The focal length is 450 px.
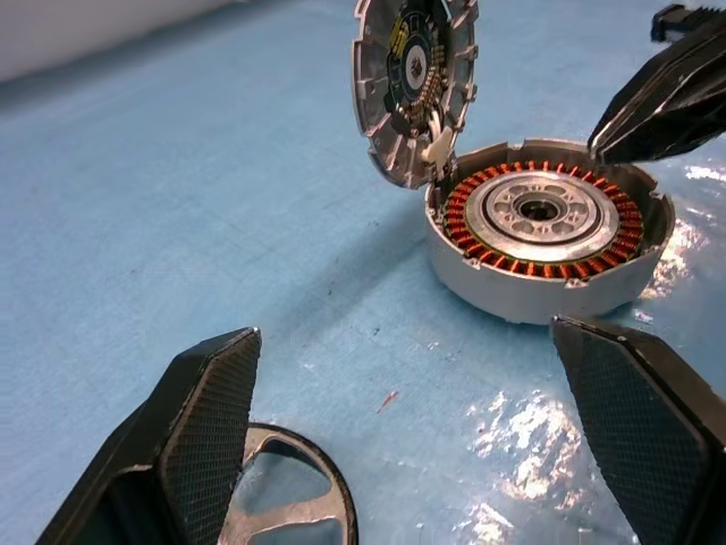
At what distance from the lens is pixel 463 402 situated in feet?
0.503

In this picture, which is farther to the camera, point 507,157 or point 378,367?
point 507,157

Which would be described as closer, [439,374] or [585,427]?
[585,427]

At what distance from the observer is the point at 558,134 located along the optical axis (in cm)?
24.9

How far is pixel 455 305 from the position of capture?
181 mm

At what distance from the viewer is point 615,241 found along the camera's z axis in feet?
0.525

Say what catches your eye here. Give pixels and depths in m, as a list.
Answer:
- spoked rotor [285,500]: 0.139 m
- motor housing [543,237]: 0.165 m

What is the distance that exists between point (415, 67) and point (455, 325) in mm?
97

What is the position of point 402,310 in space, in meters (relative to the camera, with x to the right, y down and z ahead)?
(0.016, 0.012, 0.182)

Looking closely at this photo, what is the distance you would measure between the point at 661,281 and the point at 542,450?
0.092 metres

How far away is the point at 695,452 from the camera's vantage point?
0.060 meters

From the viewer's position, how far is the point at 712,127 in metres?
0.131

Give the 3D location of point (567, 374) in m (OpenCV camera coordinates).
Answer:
(0.045, 0.020, 0.097)

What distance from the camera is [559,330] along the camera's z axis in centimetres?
9.7

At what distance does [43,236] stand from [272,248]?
133 millimetres

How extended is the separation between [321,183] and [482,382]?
5.55 inches

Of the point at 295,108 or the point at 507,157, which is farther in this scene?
the point at 295,108

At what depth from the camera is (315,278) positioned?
199mm
